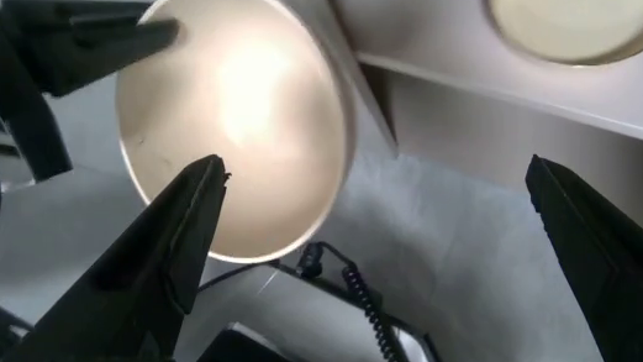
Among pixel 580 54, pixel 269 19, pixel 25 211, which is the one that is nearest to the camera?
pixel 269 19

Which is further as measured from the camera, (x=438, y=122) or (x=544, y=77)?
(x=438, y=122)

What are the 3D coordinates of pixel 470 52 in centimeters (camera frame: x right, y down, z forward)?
(14.2, -12.2, 37.3)

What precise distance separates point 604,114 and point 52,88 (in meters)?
0.379

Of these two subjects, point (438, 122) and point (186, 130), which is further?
point (438, 122)

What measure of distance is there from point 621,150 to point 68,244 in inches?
33.22

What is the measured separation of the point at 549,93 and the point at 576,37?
5.1cm

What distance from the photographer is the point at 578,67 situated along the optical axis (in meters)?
0.320

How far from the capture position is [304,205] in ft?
0.847

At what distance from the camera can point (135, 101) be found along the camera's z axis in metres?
0.248

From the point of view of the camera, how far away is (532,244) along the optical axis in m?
0.667

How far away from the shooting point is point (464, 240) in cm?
70.9

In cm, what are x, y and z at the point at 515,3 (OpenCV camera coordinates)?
(17.6, -16.1, 35.1)

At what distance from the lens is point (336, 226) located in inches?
31.79

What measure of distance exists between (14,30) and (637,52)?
0.399 metres

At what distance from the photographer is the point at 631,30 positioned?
1.011 ft

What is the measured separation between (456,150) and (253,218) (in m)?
0.478

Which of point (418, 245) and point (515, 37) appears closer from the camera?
point (515, 37)

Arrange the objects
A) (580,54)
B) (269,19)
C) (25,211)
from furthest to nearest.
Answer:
(25,211) → (580,54) → (269,19)

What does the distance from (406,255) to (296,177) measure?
0.524 m

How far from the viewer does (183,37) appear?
0.807ft

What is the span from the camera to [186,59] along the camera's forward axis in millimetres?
257

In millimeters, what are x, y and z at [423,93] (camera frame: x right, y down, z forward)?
(172, -146, 662)
